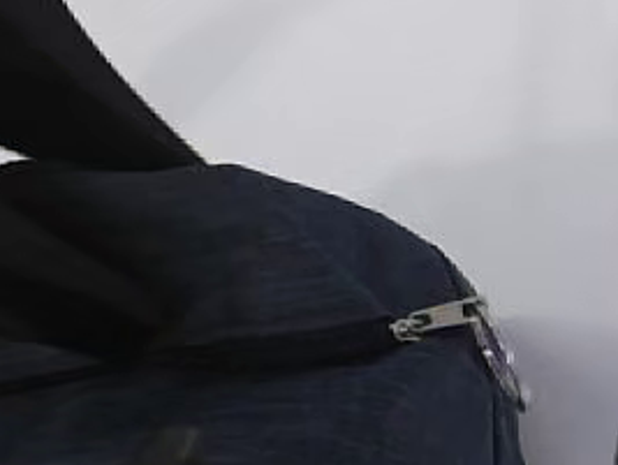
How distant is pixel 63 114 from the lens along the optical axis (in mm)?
241

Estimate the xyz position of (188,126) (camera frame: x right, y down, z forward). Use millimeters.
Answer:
(-54, -48, 524)

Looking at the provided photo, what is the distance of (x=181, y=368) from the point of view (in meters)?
0.231

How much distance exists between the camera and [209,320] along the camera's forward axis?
230 millimetres

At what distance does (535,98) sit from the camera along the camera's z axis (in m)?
0.443

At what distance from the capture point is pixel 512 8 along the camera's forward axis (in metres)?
0.473

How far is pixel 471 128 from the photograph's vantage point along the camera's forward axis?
0.450 meters

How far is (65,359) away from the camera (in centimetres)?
22.5

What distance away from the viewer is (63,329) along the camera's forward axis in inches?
8.68

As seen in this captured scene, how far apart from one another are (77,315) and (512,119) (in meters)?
0.263

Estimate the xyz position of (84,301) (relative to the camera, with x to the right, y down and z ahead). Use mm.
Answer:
(-42, 13, 218)

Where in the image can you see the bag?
[133, 447]
